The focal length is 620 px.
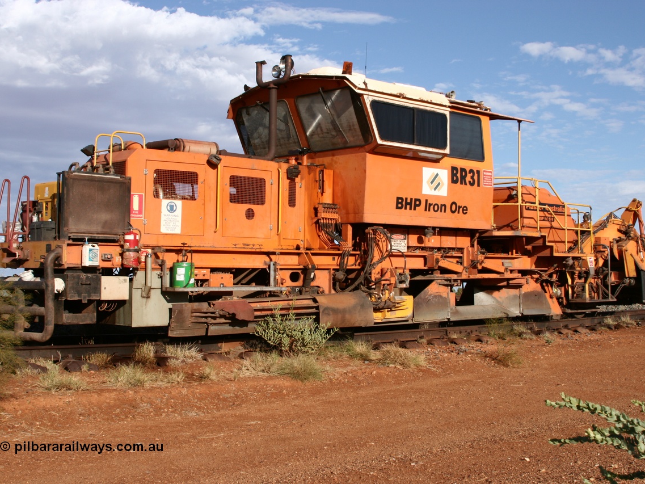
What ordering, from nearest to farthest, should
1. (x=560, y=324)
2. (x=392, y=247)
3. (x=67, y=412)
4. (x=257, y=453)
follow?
(x=257, y=453)
(x=67, y=412)
(x=392, y=247)
(x=560, y=324)

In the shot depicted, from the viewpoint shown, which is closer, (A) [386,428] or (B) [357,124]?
(A) [386,428]

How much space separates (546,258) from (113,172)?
924 centimetres

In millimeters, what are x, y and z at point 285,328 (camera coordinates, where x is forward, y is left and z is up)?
(8893, 524, -1235)

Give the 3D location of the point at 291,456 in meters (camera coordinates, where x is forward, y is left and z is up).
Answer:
(5.01, 0.25, -1.72)

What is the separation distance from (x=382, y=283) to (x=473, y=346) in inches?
76.7

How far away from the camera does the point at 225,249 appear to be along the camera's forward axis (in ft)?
29.7

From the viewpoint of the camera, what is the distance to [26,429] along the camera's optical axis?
18.3 ft

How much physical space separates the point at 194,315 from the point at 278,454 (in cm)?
370

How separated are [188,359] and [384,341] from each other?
3.60 m

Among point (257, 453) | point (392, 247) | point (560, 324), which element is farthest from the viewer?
point (560, 324)

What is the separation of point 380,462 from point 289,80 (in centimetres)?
687

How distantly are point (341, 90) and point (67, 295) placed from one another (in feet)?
16.7

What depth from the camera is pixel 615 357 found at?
10279 mm

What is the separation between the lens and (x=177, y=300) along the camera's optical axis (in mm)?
8535

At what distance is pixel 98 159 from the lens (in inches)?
362

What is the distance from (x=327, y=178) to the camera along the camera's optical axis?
10.4m

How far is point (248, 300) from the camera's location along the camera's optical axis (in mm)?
8698

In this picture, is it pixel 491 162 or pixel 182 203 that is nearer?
pixel 182 203

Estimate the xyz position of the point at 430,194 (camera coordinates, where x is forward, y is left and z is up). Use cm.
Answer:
(1084, -188, 83)

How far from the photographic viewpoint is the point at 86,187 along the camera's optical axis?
26.9ft

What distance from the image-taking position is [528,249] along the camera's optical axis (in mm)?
13100
